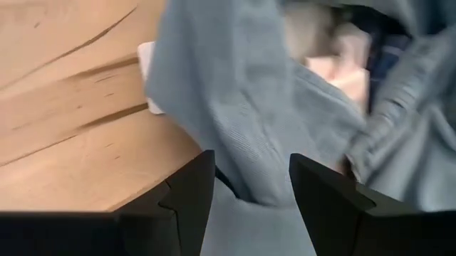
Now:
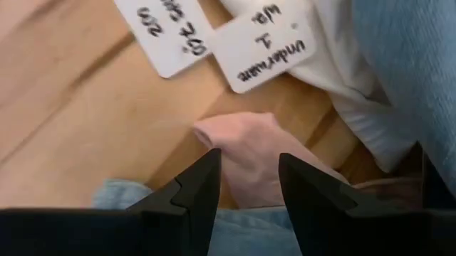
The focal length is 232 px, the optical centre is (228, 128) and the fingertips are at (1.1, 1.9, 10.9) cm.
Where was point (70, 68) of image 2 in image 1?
[82, 115]
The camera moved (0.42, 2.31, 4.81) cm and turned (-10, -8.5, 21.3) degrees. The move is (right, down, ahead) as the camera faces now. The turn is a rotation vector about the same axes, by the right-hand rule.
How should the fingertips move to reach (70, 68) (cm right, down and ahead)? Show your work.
Same point in image 1: (82, 115)
Lens distortion: small
Corrected for the turn = (82, 115) rotated by (10, 8.5, -21.3) degrees = (123, 122)
Parallax in y = 122 - 68 = 54 px
Pixels from centre = 122 - 128 = -6 px
Depth = (focal length · move down - pixels from centre · move ahead) / parallax = (232 · 2.31 - (-6) · 4.81) / 54 = (535.92 - (-28.86)) / 54 = 564.78 / 54 = 10.5 cm
Right of the camera ≈ -7.3 cm
Down from the camera ≈ -2.8 cm
From the fingertips = (right, down, depth) - fingertips = (-7.3, -2.8, 10.5) - (1.1, 1.9, 10.9) = (-8.4, -4.7, -0.4) cm
Would closing now pinch that exact spot? no
